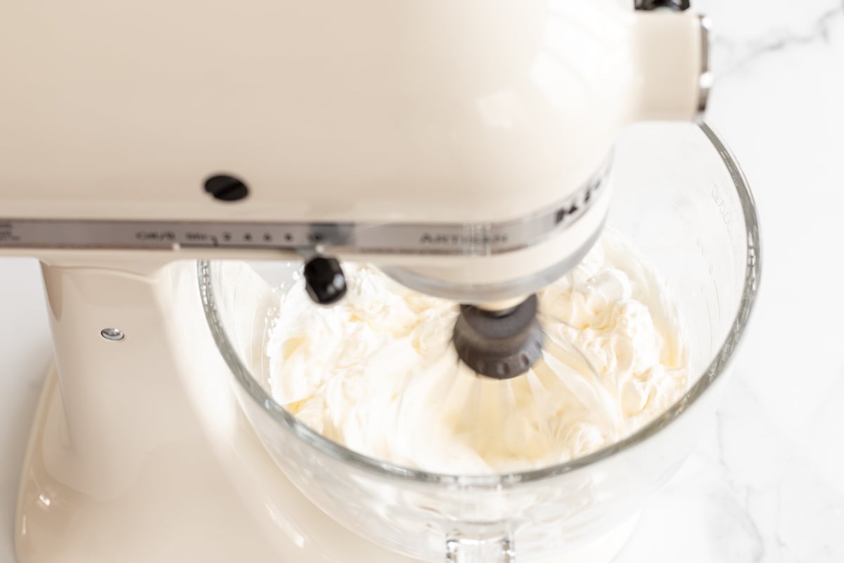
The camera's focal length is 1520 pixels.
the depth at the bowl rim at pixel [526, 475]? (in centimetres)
56 cm.
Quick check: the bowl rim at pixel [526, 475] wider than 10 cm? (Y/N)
Y.
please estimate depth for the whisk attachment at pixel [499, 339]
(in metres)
0.58 m.
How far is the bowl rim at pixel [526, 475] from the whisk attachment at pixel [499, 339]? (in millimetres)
54 mm.
